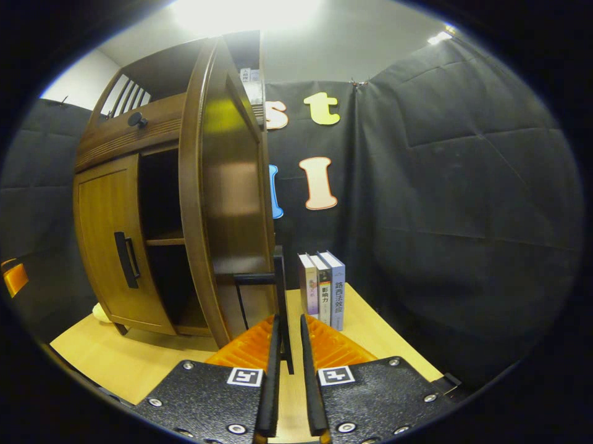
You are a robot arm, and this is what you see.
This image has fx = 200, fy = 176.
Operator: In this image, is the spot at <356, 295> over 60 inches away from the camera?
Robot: no
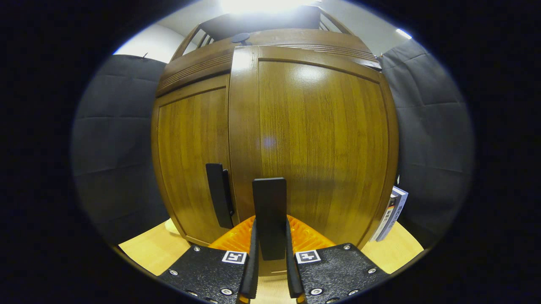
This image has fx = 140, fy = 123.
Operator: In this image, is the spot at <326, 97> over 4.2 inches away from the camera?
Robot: yes
